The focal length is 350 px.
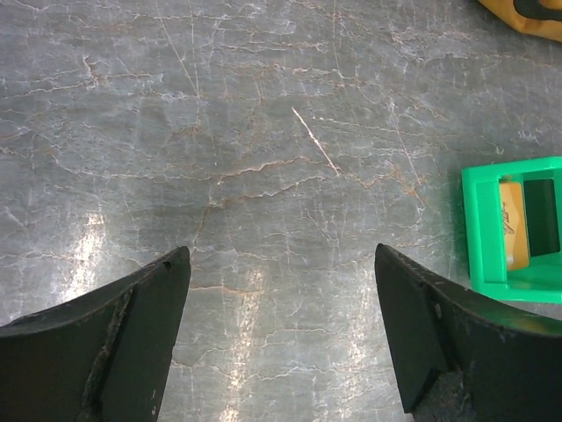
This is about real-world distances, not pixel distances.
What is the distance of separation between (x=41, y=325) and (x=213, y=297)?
7.58 inches

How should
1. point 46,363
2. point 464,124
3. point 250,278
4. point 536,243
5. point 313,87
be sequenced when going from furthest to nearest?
point 536,243, point 464,124, point 313,87, point 250,278, point 46,363

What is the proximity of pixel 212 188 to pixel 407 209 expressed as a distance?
18.2cm

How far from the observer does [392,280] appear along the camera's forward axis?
5.06 inches

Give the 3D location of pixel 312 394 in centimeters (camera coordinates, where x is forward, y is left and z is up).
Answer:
(27.9, -2.1, -14.8)

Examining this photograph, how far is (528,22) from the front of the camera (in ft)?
1.122

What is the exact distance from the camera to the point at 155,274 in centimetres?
11.0

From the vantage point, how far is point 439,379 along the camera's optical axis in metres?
0.088

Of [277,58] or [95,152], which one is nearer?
[95,152]

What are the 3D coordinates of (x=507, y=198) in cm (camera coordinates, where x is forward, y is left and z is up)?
(34.1, -22.1, 1.4)

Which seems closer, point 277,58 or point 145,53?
point 145,53

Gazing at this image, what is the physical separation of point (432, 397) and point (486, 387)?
1.17 inches

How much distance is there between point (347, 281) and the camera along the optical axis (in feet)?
0.966

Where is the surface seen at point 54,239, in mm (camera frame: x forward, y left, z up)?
(218, 148, -18)

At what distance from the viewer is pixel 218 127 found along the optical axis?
0.260m

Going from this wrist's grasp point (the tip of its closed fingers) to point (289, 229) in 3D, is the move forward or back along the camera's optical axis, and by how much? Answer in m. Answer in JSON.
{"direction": "forward", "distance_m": 0.128}

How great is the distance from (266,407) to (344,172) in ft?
0.653

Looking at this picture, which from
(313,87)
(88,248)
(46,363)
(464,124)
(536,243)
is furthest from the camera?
(536,243)

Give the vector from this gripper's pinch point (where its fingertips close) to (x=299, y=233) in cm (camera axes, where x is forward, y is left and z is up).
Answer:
(13.1, -1.2, 0.2)

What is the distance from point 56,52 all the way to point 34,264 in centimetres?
13.8

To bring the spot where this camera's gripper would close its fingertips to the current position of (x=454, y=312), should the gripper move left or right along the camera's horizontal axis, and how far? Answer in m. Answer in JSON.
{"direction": "right", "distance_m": 0.042}

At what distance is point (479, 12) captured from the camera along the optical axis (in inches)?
14.45

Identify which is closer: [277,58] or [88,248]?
[88,248]

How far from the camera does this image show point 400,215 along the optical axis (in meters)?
0.318

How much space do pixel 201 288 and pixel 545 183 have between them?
40.0cm

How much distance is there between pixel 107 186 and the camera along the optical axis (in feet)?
0.755

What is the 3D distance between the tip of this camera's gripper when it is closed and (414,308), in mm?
61
